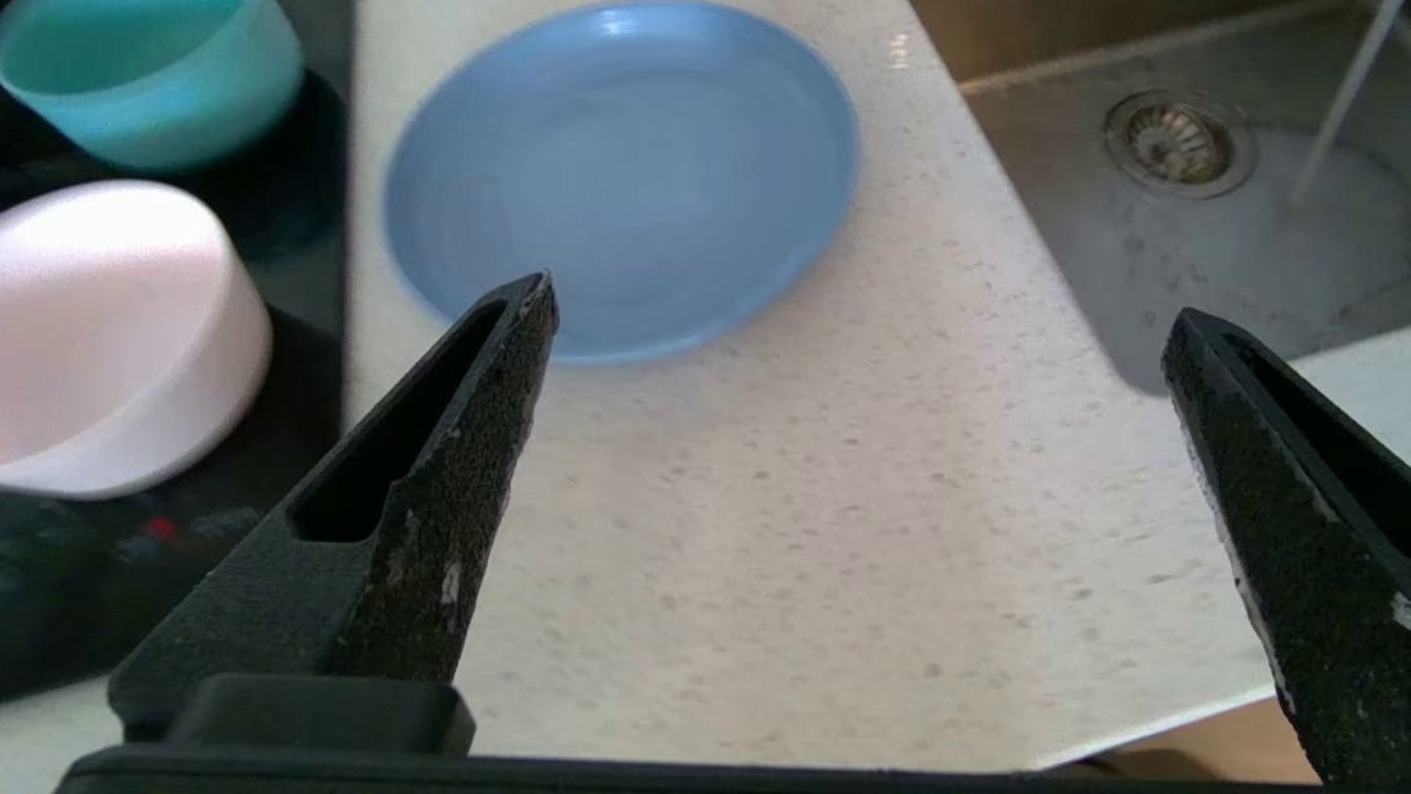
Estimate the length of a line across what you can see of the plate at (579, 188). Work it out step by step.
True span ≈ 19.6 cm
Edge pixels: (383, 219), (860, 144)
Span in the image = √((860 − 383)² + (219 − 144)²) = 483 px
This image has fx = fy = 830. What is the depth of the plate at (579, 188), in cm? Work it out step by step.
Depth = focal length × true span ÷ span in the image = 830 × 19.6 ÷ 483 = 33.7 cm
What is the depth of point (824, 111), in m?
0.364
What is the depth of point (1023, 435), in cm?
29.6
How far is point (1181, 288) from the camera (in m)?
0.594
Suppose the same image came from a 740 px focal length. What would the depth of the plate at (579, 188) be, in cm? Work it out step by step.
Depth = focal length × true span ÷ span in the image = 740 × 19.6 ÷ 483 = 30.0 cm
